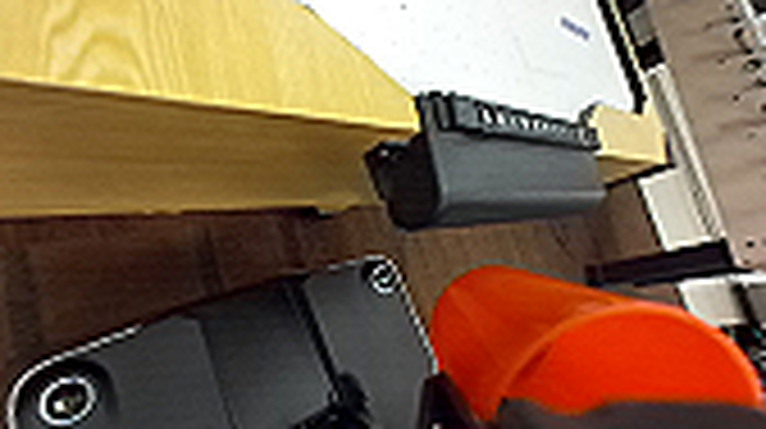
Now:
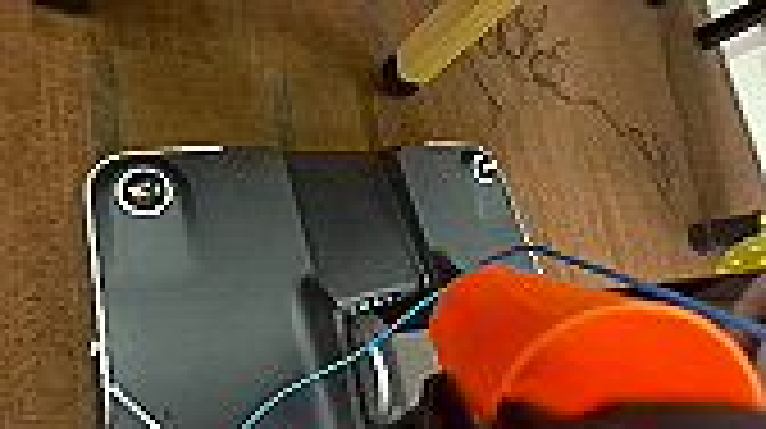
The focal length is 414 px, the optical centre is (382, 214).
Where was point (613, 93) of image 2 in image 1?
hidden
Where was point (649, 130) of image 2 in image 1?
hidden
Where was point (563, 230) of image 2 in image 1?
hidden
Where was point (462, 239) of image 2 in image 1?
[367, 353]
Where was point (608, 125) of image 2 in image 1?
hidden
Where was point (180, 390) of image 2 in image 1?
out of view
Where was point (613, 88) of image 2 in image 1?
hidden
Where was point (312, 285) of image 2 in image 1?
out of view
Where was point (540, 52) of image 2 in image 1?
hidden
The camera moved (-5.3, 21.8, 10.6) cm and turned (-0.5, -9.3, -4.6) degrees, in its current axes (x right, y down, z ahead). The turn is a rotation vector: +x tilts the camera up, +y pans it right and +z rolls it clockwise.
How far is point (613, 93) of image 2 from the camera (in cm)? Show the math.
Match in image 1: hidden, so can't triangulate
Depth ≈ 143.3 cm
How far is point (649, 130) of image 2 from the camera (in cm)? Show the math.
Match in image 1: hidden, so can't triangulate
Depth ≈ 150.7 cm
